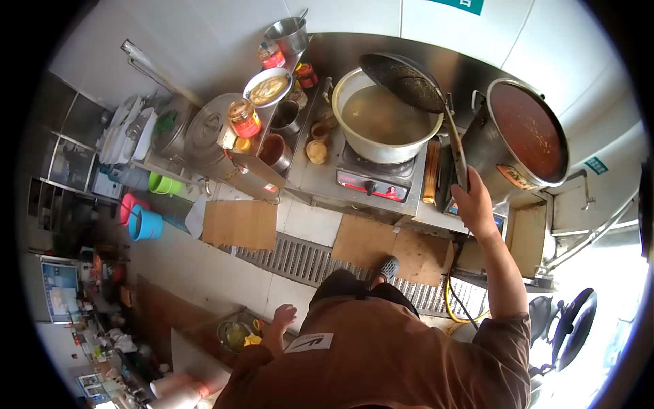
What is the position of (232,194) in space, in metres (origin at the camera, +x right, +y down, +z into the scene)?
(-0.830, -0.126, 1.585)

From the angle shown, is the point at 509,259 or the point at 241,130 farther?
the point at 241,130

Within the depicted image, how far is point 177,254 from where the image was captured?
1.664 meters

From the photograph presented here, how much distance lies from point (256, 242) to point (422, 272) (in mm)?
1190

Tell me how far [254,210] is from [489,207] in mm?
1485

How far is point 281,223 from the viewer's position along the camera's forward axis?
1473 millimetres

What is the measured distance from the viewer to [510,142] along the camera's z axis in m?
0.384

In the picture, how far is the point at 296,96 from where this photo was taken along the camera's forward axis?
0.765 m

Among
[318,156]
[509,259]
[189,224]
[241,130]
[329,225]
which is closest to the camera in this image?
[509,259]

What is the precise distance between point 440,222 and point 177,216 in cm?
218.1

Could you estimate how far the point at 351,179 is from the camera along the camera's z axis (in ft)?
2.541

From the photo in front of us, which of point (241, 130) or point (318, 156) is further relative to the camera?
point (318, 156)

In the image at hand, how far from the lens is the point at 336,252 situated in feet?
4.550

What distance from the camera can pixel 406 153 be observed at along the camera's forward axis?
600 mm

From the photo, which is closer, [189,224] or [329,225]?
[329,225]

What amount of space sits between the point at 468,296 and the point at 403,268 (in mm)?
535

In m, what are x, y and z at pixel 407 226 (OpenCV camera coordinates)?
(0.453, 0.101, 1.230)

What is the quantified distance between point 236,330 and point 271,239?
0.728m

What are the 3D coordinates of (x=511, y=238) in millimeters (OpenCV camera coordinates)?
(1325, 212, 1148)

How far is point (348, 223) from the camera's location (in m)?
1.405

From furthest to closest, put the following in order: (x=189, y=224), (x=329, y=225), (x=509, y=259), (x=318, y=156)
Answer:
(x=189, y=224)
(x=329, y=225)
(x=318, y=156)
(x=509, y=259)

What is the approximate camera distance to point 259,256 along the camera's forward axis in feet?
4.851

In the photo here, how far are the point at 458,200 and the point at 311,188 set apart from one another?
2.099 feet
